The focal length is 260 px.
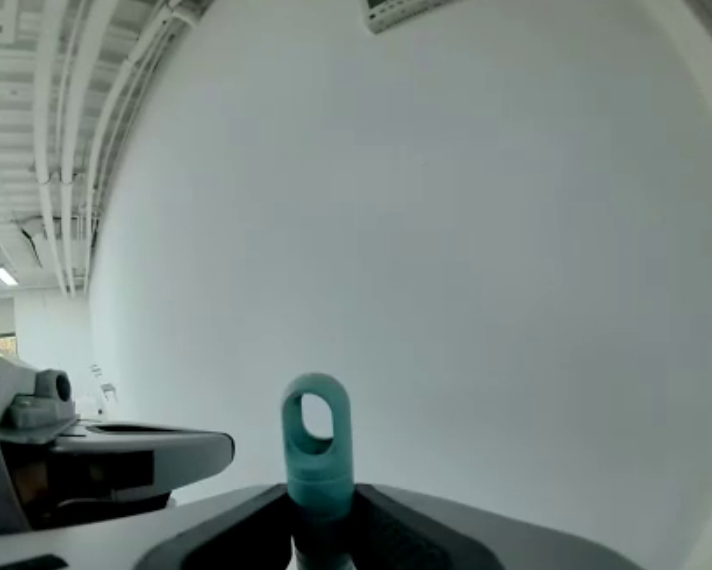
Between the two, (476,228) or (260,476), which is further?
(260,476)

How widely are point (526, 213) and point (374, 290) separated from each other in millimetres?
139

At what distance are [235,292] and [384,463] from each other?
1.040 ft

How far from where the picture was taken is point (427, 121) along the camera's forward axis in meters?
0.229

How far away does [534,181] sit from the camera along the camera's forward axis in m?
0.178

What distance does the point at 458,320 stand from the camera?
0.661 ft

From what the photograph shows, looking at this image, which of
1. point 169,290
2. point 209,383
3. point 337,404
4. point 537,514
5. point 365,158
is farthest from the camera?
point 169,290

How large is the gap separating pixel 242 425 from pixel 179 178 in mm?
593

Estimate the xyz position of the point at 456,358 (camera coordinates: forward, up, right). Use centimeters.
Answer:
(19.8, -5.5, 8.0)

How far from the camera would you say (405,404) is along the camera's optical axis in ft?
0.708

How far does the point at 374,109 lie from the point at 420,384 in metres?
0.272

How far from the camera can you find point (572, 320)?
0.156 meters

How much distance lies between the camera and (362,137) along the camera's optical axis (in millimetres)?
268

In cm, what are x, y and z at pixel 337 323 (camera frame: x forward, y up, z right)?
(26.8, -3.9, -1.9)

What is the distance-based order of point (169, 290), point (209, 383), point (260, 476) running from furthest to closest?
1. point (169, 290)
2. point (209, 383)
3. point (260, 476)

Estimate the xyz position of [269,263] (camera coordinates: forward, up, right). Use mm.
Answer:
(339, 30, -112)

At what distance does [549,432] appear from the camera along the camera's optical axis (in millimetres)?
150

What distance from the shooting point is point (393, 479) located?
209 mm

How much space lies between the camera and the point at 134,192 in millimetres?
917

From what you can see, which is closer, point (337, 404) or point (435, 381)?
point (337, 404)

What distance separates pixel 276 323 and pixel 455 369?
221 mm

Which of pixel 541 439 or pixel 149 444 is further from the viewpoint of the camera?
pixel 541 439

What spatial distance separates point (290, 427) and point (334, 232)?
223 millimetres
